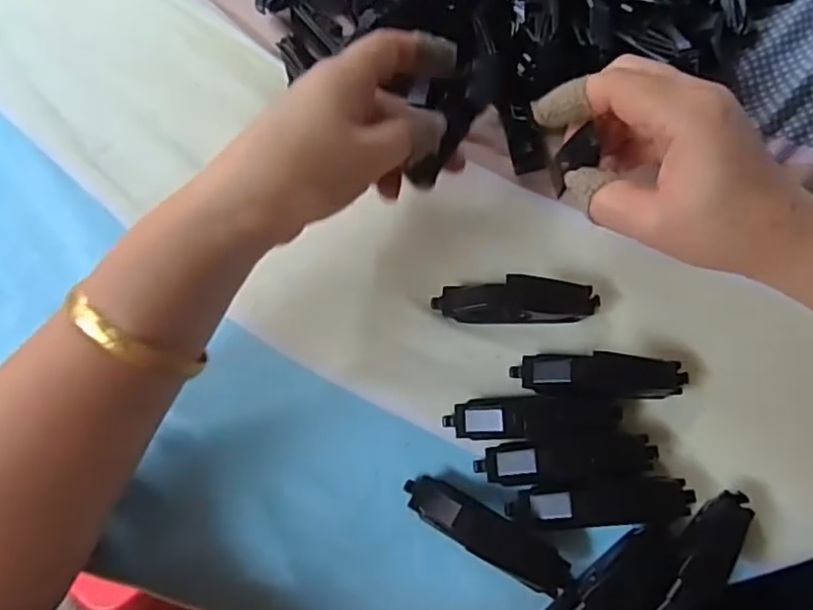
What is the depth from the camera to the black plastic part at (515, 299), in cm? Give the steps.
Edges: (430, 301), (599, 298)
Physical size parallel to the image plane ~ 8.4 cm
Size in pixels = sqrt((599 - 430)**2 + (301 - 298)**2) = 169 px
Focal length ~ 620 px
Depth = focal length * physical size / size in pixels = 620 * 8.4 / 169 = 30.8 cm
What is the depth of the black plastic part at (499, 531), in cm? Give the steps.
Edges: (404, 484), (572, 584)
Physical size parallel to the image plane ~ 8.6 cm
Size in pixels = sqrt((572 - 404)**2 + (584 - 484)**2) = 196 px
Depth = focal length * physical size / size in pixels = 620 * 8.6 / 196 = 27.2 cm
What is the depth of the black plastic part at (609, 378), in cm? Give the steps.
Edges: (510, 369), (689, 381)
Physical size parallel to the image plane ~ 8.5 cm
Size in pixels = sqrt((689 - 510)**2 + (381 - 369)**2) = 179 px
Depth = focal length * physical size / size in pixels = 620 * 8.5 / 179 = 29.4 cm
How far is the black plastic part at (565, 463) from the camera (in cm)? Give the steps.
Edges: (474, 470), (657, 452)
Physical size parallel to the image plane ~ 8.3 cm
Size in pixels = sqrt((657 - 474)**2 + (470 - 452)**2) = 184 px
Depth = focal length * physical size / size in pixels = 620 * 8.3 / 184 = 28.0 cm
